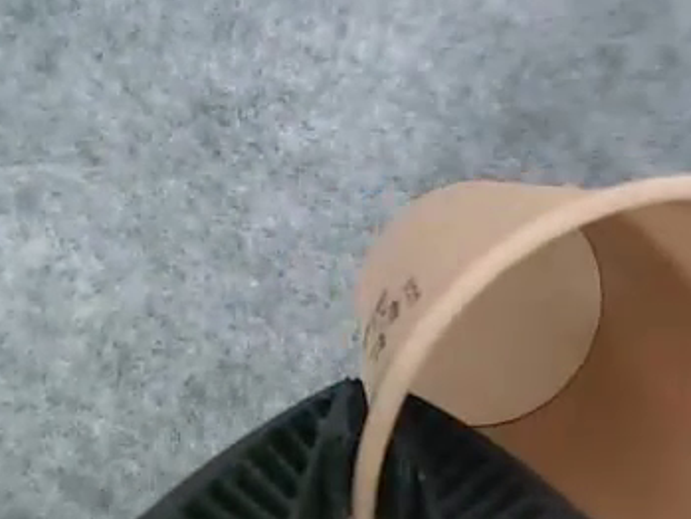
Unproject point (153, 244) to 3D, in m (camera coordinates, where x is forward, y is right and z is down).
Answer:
(0.237, -0.049, -0.004)

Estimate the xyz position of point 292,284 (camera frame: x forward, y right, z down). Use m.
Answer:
(0.246, -0.015, 0.007)

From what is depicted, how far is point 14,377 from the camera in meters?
0.233

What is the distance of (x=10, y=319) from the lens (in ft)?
0.759

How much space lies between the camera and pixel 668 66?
0.264m

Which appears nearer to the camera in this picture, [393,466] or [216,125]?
[393,466]

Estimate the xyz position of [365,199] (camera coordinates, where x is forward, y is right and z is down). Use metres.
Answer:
(0.248, 0.005, -0.017)

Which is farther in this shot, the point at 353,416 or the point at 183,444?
the point at 183,444

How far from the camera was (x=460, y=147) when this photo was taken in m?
0.253

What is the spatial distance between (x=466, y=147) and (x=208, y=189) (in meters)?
0.073

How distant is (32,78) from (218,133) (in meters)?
0.046

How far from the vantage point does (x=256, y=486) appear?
0.362 ft

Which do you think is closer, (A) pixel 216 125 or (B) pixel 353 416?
(B) pixel 353 416

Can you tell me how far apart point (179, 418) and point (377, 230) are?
0.074 metres

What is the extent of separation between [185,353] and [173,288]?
0.059 ft

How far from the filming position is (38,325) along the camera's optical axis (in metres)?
0.233

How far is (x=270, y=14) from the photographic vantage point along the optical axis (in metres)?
0.236

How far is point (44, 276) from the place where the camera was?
23.2 centimetres

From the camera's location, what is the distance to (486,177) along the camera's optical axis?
10.06 inches

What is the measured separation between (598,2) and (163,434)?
0.172m

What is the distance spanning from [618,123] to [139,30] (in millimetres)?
137
